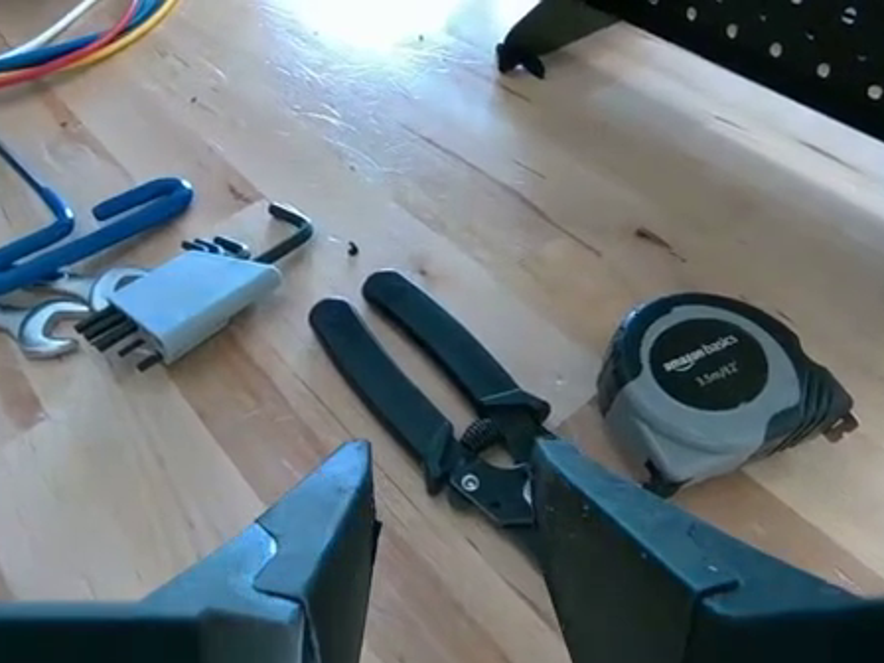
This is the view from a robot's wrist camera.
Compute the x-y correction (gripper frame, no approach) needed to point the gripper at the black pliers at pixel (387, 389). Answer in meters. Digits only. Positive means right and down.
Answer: (-0.014, 0.037)
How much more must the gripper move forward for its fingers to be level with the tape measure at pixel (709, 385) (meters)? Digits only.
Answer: 0.087
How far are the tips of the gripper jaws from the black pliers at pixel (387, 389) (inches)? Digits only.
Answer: 4.9
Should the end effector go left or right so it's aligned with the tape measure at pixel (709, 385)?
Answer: right
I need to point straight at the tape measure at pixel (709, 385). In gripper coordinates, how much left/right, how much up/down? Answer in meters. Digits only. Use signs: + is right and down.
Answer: (0.087, 0.023)
